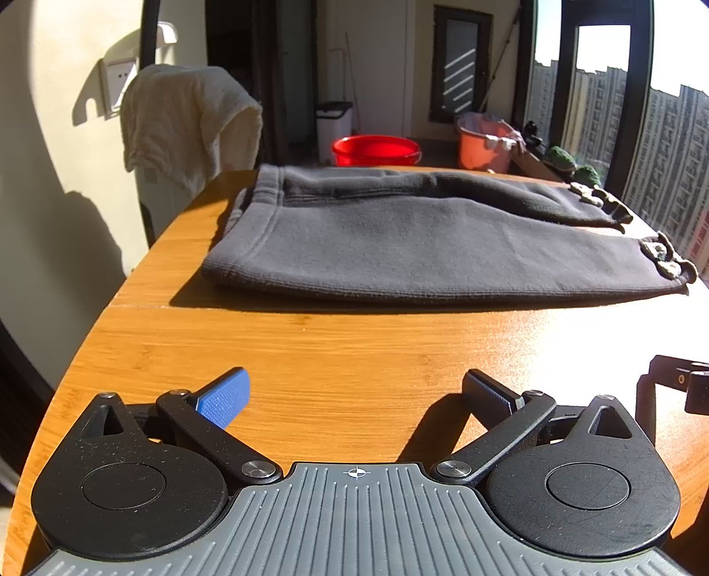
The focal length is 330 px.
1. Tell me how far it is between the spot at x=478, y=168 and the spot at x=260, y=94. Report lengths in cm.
around 132.3 cm
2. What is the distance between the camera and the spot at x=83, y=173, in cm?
around 39.9 cm
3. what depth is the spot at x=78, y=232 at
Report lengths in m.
around 0.413 m
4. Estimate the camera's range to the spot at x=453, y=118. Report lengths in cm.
around 221.3 cm
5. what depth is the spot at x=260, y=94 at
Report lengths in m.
around 1.431 m
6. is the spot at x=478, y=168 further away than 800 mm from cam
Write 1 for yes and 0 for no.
1
